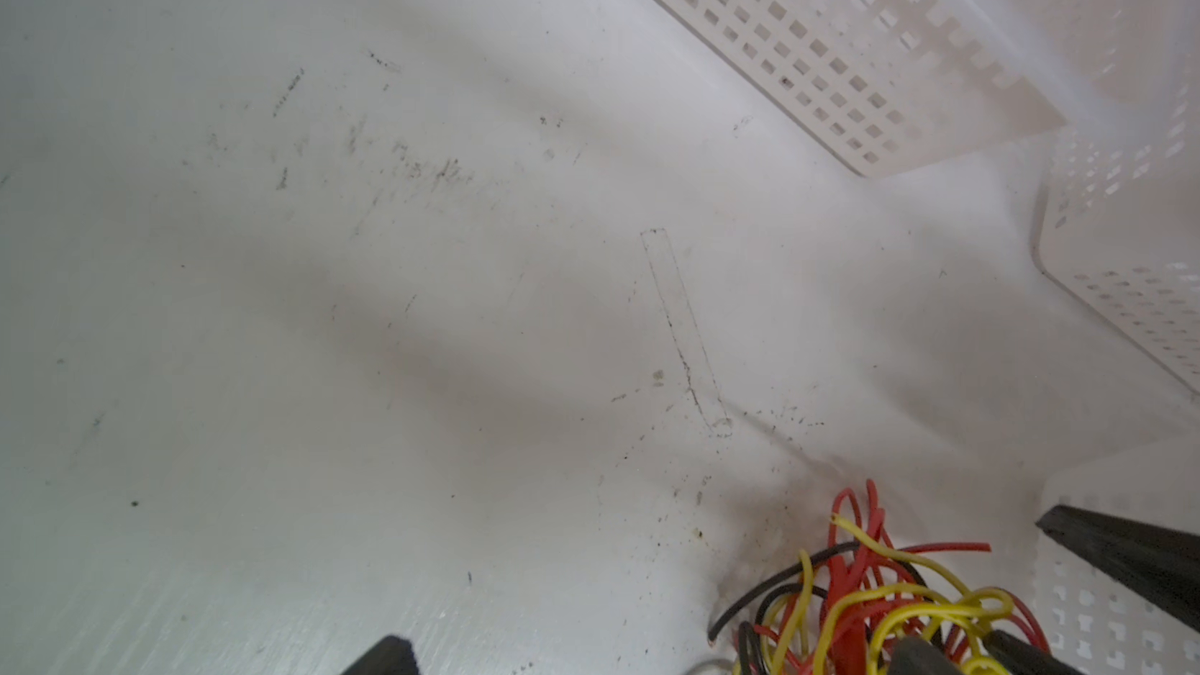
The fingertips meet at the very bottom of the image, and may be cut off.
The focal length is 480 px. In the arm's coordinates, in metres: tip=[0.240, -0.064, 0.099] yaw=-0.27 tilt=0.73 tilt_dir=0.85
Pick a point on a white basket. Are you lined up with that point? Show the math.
White basket: at (921, 60)
Going straight down, the gripper lands at: (558, 582)
Gap right in the picture: about 0.105 m
Gap up in the picture: about 0.169 m
Picture right, in the arm's axes = (cos(yaw), sin(yaw)) = (cos(-0.27), sin(-0.27)) = (0.964, -0.267)
Picture up, in the arm's axes = (-sin(yaw), cos(yaw)) = (0.267, 0.964)
Move = gap right * picture right + gap up * picture up = 0.105 * (0.964, -0.267) + 0.169 * (0.267, 0.964) = (0.146, 0.135) m
New position = tip + move = (0.240, -0.064) + (0.146, 0.135) = (0.386, 0.071) m
Distance to move = sqrt(0.146^2 + 0.135^2) = 0.199 m
Lined up (within 0.02 m)? 0.199 >= 0.02, so no
